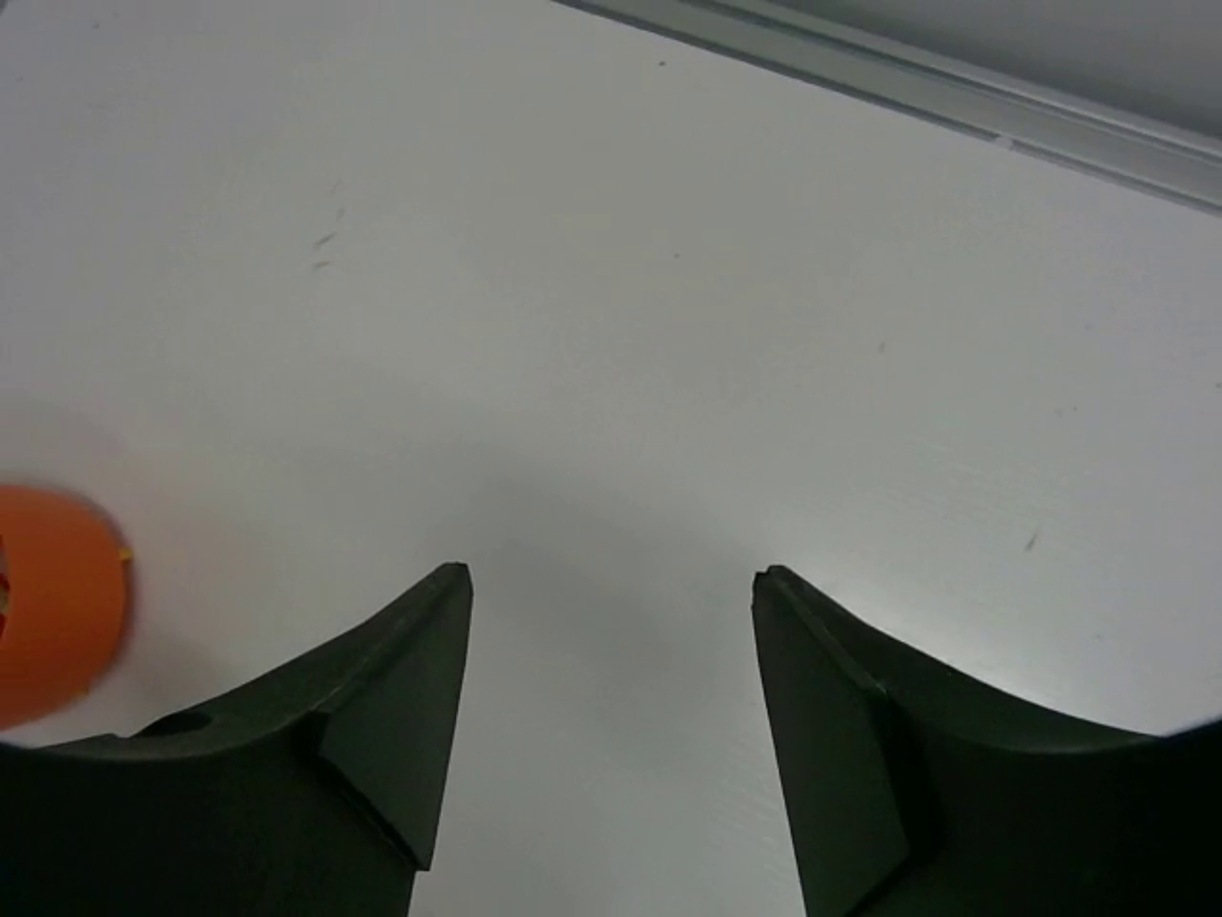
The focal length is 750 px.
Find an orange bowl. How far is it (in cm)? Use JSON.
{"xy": [56, 598], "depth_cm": 40.5}
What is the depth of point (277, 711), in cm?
7.7
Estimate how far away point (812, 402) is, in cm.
42.9
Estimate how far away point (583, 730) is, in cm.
41.8
